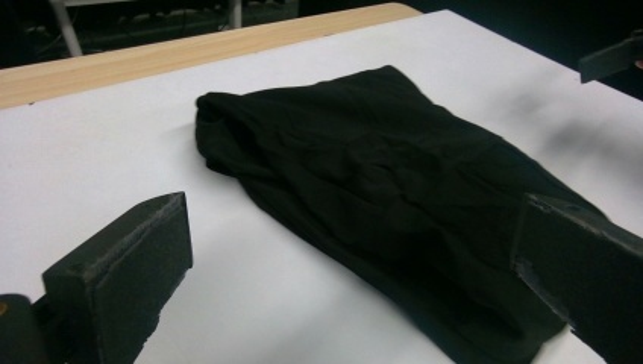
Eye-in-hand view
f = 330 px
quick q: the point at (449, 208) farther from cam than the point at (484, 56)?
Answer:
No.
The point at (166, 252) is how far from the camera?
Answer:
About 7.5 centimetres.
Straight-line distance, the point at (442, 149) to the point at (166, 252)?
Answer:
About 22.9 centimetres.
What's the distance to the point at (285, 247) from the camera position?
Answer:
About 19.4 centimetres.
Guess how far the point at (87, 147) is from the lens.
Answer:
About 22.3 centimetres.
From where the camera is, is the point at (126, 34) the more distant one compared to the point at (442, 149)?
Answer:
Yes.
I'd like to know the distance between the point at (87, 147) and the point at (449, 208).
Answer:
About 24.7 centimetres.
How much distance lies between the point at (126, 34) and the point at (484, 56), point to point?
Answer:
About 169.5 centimetres.
